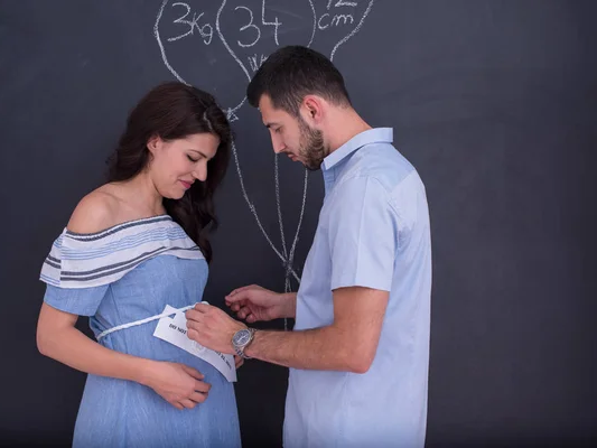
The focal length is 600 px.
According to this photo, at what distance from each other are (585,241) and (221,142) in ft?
3.41

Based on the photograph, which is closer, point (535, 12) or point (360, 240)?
point (360, 240)

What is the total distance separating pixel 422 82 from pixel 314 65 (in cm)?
57

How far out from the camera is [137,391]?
1366 mm

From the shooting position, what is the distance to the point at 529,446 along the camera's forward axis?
1704 millimetres

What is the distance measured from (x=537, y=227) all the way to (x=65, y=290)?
124cm

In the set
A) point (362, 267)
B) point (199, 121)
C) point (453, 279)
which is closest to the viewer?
point (362, 267)

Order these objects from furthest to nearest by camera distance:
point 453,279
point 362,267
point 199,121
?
point 453,279 → point 199,121 → point 362,267

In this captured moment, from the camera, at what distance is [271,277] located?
1.77 m

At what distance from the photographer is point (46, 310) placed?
1300 mm

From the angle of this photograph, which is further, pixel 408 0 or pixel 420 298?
pixel 408 0

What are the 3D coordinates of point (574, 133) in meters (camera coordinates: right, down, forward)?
(0.77, -0.25, 1.66)

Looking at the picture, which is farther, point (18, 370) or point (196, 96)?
point (18, 370)

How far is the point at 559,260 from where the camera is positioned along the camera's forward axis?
168cm

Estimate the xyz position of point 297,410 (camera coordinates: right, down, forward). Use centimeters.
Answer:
(0, 40, 129)

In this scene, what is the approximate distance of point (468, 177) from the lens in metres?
1.70

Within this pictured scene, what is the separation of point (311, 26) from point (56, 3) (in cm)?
76

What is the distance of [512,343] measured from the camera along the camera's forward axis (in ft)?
5.59

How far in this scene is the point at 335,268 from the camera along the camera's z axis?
1094 mm

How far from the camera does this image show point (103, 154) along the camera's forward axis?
5.91ft

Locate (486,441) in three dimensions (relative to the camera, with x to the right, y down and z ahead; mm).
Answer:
(540, 625, 1721)

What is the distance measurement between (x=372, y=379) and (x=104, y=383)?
2.01 feet

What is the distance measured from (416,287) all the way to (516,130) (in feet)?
2.37
